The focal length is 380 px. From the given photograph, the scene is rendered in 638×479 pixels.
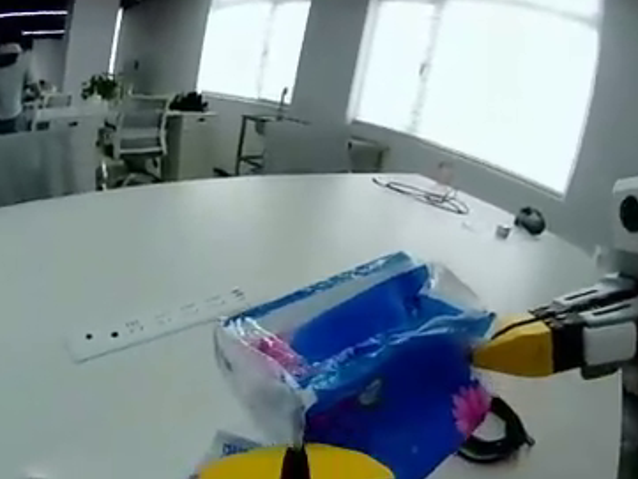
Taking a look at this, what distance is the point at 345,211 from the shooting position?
1054 millimetres

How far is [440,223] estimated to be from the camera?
1.18 m

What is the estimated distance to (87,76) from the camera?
4.39 metres

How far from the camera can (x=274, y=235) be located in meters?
0.78

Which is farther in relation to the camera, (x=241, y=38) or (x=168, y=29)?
(x=168, y=29)

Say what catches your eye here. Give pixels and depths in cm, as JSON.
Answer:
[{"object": "blue plastic pack", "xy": [372, 359], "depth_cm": 13.4}, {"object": "white power strip", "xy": [154, 324], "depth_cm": 42.8}]

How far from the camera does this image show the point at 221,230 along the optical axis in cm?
75.1

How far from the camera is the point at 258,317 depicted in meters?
0.14

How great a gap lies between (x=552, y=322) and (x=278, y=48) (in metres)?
3.73

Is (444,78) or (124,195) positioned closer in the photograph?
(124,195)

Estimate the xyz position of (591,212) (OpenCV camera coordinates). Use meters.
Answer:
(1.623, -0.207, 1.785)

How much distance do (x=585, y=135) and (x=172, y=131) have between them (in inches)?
126.22

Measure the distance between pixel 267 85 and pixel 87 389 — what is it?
361.1 centimetres

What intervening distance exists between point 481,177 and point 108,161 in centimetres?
289.4

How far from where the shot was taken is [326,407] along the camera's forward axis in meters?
0.12

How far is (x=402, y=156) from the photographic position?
2.63 metres

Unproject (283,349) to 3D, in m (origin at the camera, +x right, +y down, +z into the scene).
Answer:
(-0.013, 0.040, 0.133)

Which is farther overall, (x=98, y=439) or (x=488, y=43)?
(x=488, y=43)
